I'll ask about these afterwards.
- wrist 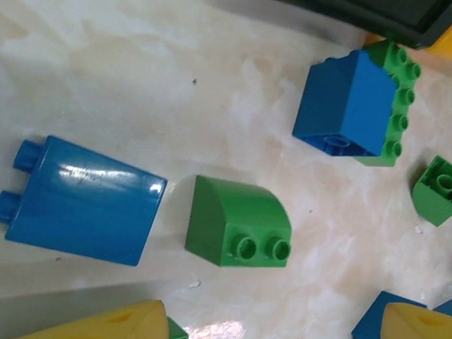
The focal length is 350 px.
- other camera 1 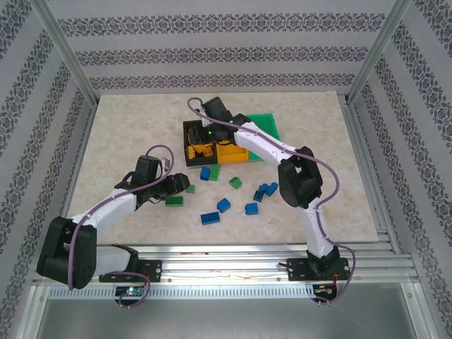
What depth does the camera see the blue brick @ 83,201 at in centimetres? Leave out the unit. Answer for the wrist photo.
10.6
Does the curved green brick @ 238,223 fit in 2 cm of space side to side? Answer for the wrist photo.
No
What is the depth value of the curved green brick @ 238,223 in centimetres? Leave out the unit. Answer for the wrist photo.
12.5
